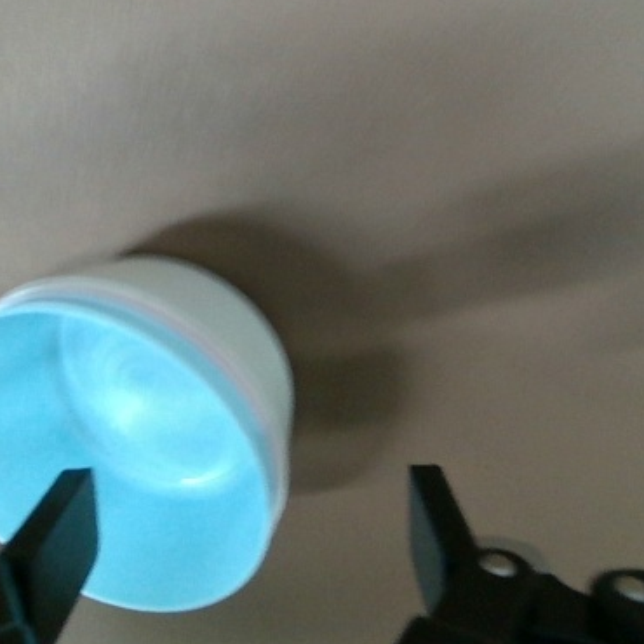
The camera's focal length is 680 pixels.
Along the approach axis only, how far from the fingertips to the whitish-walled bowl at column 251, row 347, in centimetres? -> approximately 4.5 cm
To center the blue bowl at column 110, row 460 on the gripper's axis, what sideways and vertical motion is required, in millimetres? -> left 56 mm, then down 27 mm
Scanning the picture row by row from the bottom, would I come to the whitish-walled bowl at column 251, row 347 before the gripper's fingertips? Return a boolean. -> false
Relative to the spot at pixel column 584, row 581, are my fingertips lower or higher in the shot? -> higher
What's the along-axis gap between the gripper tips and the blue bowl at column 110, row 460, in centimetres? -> approximately 7.7 cm
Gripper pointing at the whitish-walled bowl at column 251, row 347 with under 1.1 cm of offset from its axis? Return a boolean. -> false
